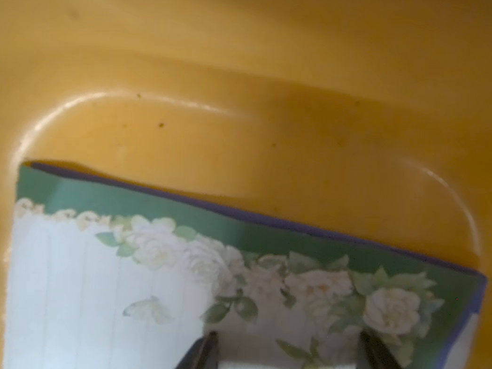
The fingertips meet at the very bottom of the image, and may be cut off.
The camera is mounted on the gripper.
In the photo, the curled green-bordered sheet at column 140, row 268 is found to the left of the gripper.
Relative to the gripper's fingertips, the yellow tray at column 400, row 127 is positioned 2.7 centimeters right, 6.2 centimeters up and 1.5 centimeters forward.
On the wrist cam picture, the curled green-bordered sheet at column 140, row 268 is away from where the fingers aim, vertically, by 3.0 centimeters up.
